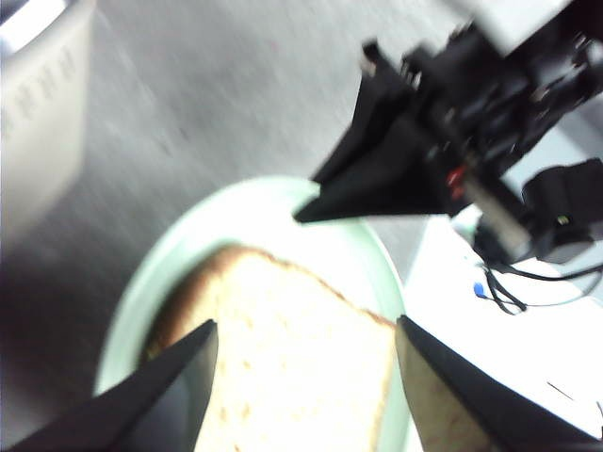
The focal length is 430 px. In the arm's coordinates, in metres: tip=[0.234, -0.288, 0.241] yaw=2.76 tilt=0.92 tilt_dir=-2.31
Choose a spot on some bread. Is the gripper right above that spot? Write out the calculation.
Bread: at (301, 367)
Where the gripper would land: (240, 368)
Offset right in the image ~ 0.030 m
Offset up in the image ~ 0.003 m
Image right, in the arm's axes = (cos(yaw), sin(yaw)) = (cos(2.76), sin(2.76)) = (-0.928, 0.372)
Image up, in the arm's axes = (-sin(yaw), cos(yaw)) = (-0.372, -0.928)
Move = offset right * image right + offset up * image up = 0.030 * (-0.928, 0.372) + 0.003 * (-0.372, -0.928) = (-0.029, 0.008) m
Goal = tip + move = (0.234, -0.288) + (-0.029, 0.008) = (0.205, -0.280) m
Distance to move = sqrt((-0.029)**2 + 0.008**2) = 0.030 m
Lined up (within 0.02 m)? 0.030 >= 0.02, so no
